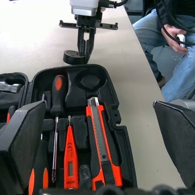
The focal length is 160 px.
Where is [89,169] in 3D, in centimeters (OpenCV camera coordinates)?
(-1.0, 9.1, 20.2)

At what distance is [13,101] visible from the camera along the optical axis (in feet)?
0.854

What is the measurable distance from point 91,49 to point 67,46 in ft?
0.331

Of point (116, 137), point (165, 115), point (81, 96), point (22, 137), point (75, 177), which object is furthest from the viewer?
point (81, 96)

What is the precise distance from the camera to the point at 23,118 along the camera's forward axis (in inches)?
2.76

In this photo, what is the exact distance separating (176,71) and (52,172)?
0.843 meters

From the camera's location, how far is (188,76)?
32.40 inches

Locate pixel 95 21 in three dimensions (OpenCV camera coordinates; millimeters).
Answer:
(-4, -137, 287)

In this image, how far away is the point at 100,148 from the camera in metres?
0.215

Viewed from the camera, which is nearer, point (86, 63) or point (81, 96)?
point (81, 96)

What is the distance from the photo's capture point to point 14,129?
64 millimetres

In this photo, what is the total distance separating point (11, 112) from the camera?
0.242 metres

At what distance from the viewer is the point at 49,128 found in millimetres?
230

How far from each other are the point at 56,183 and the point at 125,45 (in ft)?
1.107

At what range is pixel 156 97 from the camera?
0.966ft

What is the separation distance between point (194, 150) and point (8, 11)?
2.290ft

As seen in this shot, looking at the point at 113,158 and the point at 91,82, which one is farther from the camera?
the point at 91,82

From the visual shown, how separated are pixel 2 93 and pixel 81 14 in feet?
0.635

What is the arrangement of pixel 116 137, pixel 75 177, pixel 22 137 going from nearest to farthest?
pixel 22 137
pixel 75 177
pixel 116 137

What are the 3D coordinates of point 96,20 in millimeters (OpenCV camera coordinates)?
(-1, -140, 290)

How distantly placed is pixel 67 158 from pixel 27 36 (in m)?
0.383

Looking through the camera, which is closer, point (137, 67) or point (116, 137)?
point (116, 137)

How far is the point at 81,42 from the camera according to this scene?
319 millimetres
